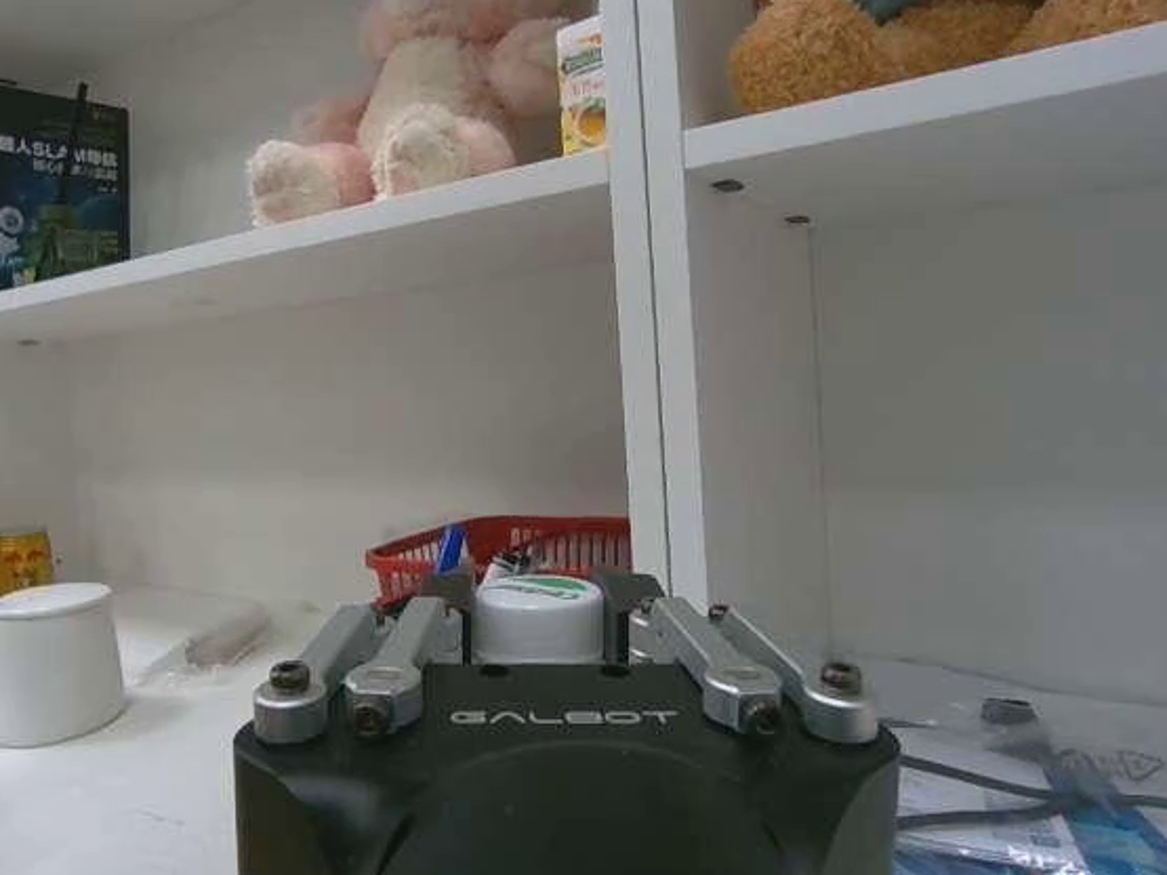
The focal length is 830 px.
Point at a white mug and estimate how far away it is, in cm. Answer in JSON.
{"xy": [45, 665], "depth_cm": 57.4}
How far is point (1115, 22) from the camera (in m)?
0.32
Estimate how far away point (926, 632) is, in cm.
55.6
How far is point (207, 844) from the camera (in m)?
0.43
